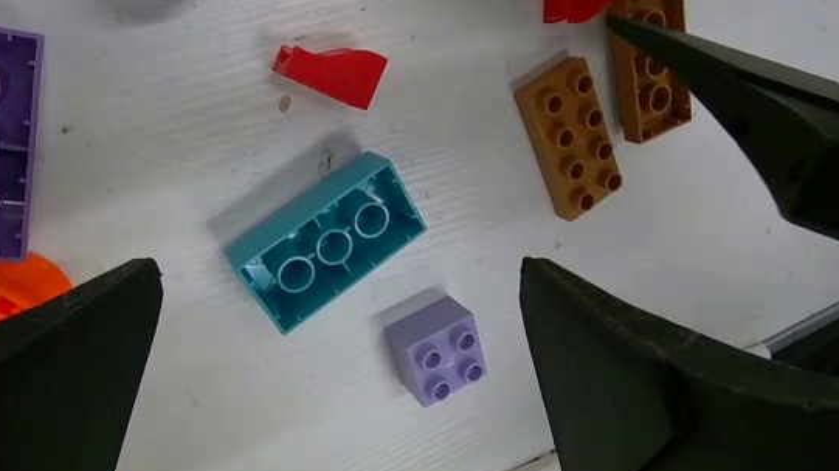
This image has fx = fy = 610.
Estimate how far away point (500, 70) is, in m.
0.24
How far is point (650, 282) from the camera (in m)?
0.31
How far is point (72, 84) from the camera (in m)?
0.18
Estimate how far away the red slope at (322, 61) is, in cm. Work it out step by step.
Real size ≈ 3.5 cm
Opposite edges: (282, 44), (378, 85)
Size in pixels = √((378 − 282)² + (85 − 44)²) = 104 px
Depth = focal length × real size / size in pixels = 610 × 3.5 / 104 = 20.5 cm
